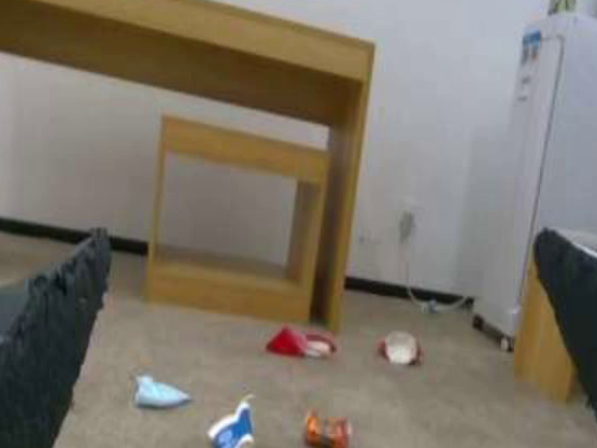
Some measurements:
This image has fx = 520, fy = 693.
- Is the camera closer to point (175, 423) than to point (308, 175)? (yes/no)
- yes
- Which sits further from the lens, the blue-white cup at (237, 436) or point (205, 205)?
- point (205, 205)
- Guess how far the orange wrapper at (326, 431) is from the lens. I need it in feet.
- 3.5 ft
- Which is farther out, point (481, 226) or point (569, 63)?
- point (481, 226)
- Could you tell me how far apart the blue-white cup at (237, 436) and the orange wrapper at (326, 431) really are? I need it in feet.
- 0.7 ft
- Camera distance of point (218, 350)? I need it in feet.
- 4.7 ft
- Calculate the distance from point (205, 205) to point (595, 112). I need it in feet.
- 5.2 ft
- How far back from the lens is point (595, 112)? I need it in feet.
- 6.6 ft
